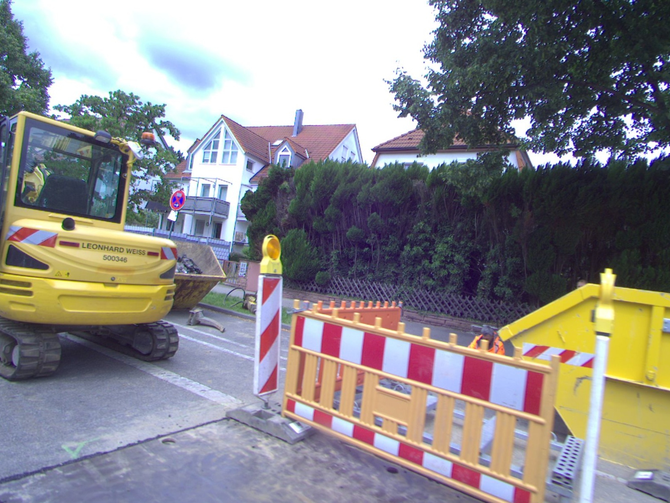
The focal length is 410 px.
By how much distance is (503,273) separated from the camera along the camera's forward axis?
426 inches

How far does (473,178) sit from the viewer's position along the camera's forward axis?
7.91m

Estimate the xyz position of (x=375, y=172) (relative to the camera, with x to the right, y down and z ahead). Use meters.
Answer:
(1.27, -2.34, 12.82)

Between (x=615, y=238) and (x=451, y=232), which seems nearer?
(x=615, y=238)

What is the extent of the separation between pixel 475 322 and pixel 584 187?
13.6 ft

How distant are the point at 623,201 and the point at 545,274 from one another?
2.28 metres

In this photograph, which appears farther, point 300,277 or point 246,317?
point 300,277

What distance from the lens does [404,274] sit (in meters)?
12.6

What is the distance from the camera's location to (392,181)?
40.2 feet

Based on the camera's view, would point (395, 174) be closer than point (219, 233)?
Yes

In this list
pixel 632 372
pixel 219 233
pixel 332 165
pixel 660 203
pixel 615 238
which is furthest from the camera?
pixel 219 233

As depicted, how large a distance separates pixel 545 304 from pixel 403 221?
451 cm

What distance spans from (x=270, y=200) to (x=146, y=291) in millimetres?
10486

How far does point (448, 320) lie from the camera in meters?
11.3

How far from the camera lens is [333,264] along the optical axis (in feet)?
46.3

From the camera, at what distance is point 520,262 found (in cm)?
1037

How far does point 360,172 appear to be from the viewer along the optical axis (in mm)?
13065

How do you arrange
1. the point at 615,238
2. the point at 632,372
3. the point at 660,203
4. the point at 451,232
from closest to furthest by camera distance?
the point at 632,372
the point at 660,203
the point at 615,238
the point at 451,232

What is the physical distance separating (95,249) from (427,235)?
941 centimetres

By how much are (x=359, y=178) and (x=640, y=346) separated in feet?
32.2

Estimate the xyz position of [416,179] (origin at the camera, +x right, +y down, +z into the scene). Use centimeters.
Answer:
(246, -210, 1239)

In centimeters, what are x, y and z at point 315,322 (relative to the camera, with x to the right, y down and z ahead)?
(-47, 167, 1010)

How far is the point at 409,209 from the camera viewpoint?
13271 millimetres
